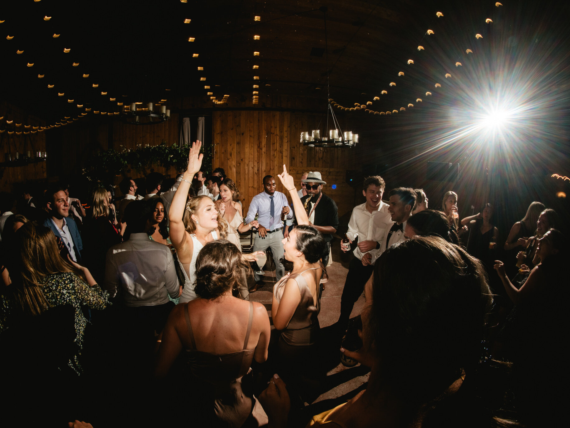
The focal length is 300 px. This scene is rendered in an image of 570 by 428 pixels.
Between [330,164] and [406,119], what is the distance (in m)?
2.83

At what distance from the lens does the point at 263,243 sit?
14.4 ft

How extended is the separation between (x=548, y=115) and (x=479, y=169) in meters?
2.30

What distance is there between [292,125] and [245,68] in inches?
123

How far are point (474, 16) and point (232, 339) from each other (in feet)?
20.9

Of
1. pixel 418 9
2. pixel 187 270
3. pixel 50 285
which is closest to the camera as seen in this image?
pixel 50 285

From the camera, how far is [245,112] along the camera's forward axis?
34.0 ft

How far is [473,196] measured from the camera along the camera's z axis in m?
8.57

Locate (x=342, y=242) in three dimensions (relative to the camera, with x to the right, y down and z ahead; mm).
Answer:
(602, 297, 3199)

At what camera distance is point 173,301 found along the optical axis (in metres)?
2.38

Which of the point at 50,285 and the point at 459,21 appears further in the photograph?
the point at 459,21

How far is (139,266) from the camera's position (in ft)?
6.94

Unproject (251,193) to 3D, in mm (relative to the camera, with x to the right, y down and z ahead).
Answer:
(-1181, -710, 10394)

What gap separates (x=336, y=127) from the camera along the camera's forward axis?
33.2ft

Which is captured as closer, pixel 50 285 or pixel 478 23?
pixel 50 285

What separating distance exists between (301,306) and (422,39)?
6.26 metres

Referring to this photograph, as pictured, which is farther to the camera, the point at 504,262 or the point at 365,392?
the point at 504,262

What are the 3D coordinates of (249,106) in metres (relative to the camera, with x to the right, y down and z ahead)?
(-1.24, -3.71, 10.33)

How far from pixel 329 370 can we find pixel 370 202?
5.87ft

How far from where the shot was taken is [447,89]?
788cm

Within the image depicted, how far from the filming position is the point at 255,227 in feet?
13.3

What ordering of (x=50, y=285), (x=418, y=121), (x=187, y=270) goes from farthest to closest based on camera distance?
(x=418, y=121) > (x=187, y=270) > (x=50, y=285)

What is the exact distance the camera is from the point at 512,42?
5.55 meters
